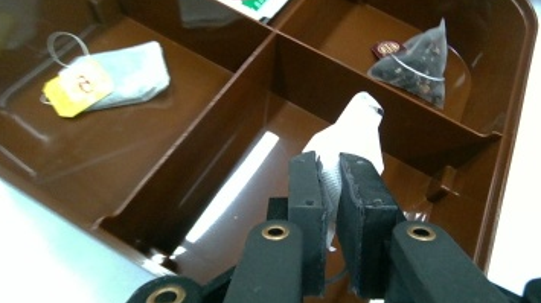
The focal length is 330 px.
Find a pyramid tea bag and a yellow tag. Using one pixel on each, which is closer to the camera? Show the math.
Pyramid tea bag: pixel (409, 69), depth ~ 21.5 cm
Yellow tag: pixel (81, 84), depth ~ 18.6 cm
Compare the depths: 18.6 < 21.5
Answer: yellow tag
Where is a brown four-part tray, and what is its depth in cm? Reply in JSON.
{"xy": [127, 166], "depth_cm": 17.8}
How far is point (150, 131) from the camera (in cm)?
18.9
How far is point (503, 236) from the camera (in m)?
0.197
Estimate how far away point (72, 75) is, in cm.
18.7
